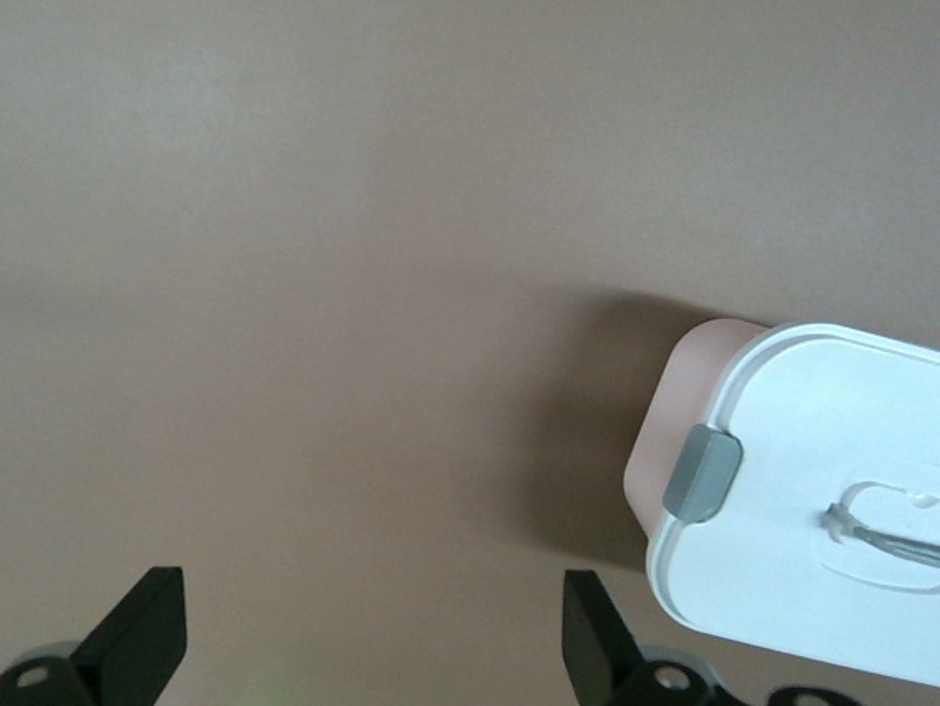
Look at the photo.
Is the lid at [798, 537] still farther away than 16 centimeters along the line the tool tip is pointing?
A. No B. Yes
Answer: B
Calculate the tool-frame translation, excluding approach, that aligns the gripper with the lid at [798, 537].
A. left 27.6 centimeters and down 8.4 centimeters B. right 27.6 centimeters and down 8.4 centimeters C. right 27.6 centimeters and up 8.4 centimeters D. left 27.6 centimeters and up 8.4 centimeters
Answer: B
